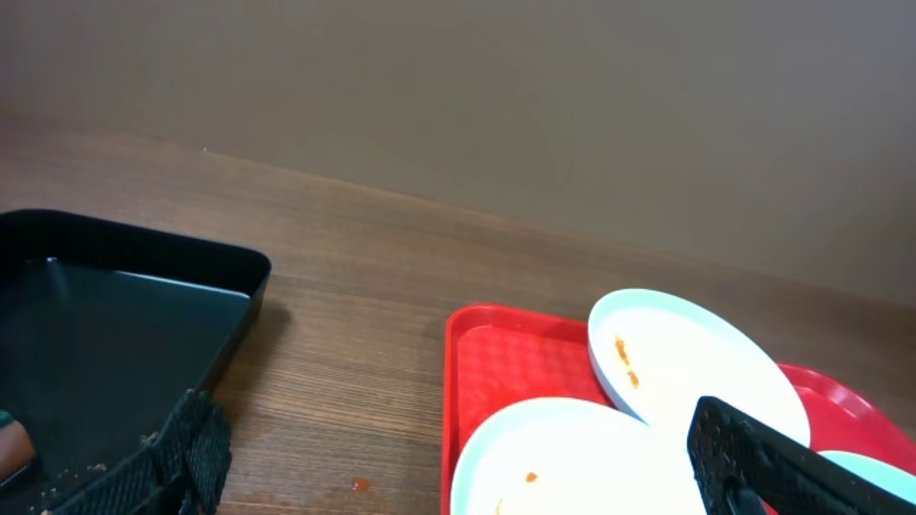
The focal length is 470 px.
Where is the plate seen at (561, 457) relative to my fingertips, in my own frame? Roughly is fine.
Answer:
69 millimeters right, 180 millimeters down and 146 millimeters forward
How far forward until the jaws are level with the red tray seen at (517, 351)? Roughly is fine.
Answer:
245 millimeters
How far does the red tray seen at (517, 351) sit to either side of the jaws? Roughly is fine.
Answer:
49 millimeters right
